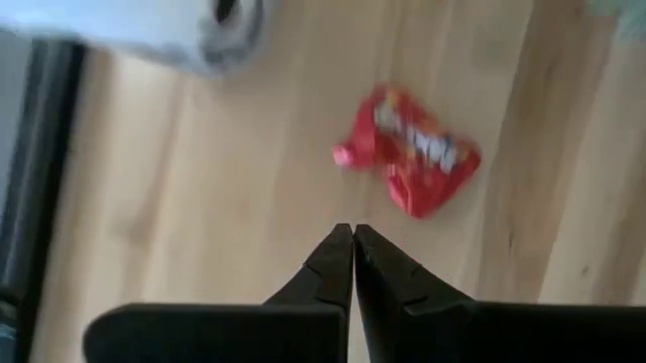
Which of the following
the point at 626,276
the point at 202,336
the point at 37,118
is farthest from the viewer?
the point at 37,118

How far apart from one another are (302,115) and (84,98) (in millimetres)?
191

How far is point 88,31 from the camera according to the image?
13.7 cm

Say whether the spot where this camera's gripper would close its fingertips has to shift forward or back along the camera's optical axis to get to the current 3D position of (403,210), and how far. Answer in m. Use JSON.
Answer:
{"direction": "forward", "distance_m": 0.103}

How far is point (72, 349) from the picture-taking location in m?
0.274

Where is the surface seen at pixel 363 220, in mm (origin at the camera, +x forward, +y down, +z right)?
(219, 24, 26)

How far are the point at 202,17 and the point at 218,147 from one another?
0.100m

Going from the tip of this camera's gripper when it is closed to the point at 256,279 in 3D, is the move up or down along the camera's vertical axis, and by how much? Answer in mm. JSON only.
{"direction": "down", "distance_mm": 50}

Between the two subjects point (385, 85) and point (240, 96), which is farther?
point (240, 96)

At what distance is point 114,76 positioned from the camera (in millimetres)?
264

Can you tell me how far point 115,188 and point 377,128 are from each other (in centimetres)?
21.5

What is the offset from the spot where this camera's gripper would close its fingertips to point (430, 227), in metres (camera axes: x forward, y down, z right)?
(0.099, 0.009, 0.057)

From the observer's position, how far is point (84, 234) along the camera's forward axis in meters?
0.271

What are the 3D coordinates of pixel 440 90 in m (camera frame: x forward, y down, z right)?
(0.208, -0.060, 0.074)

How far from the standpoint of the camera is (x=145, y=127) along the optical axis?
0.844ft

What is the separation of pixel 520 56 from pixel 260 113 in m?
0.172

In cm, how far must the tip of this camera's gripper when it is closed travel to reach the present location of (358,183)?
11.3

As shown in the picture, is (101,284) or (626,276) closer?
(626,276)

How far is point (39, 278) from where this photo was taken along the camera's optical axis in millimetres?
279

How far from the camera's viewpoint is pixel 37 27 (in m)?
0.135

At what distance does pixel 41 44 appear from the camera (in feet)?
0.856

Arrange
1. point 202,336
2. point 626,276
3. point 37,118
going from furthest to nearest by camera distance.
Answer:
point 37,118, point 626,276, point 202,336

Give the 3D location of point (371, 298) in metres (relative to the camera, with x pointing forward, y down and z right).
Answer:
(0.080, 0.028, 0.011)

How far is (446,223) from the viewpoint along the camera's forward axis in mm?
207

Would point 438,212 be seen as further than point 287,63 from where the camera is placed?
No

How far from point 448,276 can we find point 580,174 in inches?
3.84
